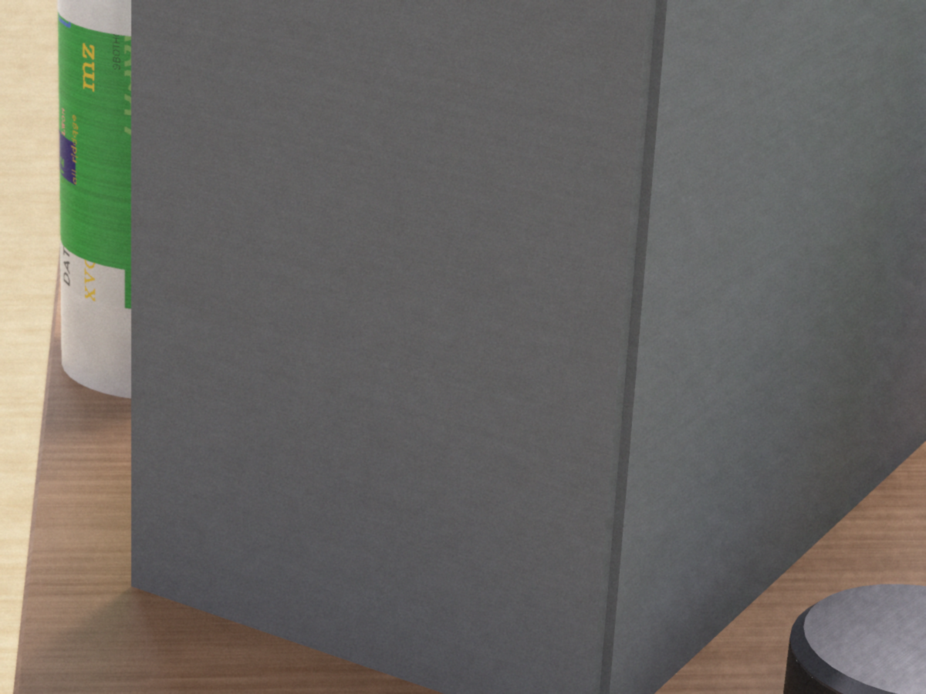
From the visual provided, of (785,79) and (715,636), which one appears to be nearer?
(785,79)

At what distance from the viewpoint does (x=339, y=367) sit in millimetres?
787

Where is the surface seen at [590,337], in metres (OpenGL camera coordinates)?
(0.038, 0.003, -0.734)

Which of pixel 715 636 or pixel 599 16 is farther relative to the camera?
pixel 715 636

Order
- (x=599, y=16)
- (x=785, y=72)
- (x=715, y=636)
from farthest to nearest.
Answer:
1. (x=715, y=636)
2. (x=785, y=72)
3. (x=599, y=16)

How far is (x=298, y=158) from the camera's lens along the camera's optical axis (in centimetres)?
77.0

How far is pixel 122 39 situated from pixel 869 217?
0.985 ft

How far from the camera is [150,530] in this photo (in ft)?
2.793

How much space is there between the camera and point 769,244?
31.84 inches

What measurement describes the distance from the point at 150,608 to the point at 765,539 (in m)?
0.219

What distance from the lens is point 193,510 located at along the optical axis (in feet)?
2.749

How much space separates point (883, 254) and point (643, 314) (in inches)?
8.34

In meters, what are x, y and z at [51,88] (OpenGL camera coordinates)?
(-0.741, 0.466, -4.396)

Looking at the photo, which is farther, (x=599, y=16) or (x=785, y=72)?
(x=785, y=72)

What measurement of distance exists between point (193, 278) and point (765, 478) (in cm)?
21.3

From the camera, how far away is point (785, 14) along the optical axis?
0.773 metres

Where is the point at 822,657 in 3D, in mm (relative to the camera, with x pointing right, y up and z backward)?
(113, -98, -769)

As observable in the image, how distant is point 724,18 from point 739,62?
0.85 inches

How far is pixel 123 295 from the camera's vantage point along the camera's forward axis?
1.002m

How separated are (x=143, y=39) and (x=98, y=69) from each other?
188 mm

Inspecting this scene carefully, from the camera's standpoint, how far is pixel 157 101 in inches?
31.19

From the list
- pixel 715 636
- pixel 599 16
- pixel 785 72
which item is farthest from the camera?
pixel 715 636

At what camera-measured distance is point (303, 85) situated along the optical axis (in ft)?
2.495
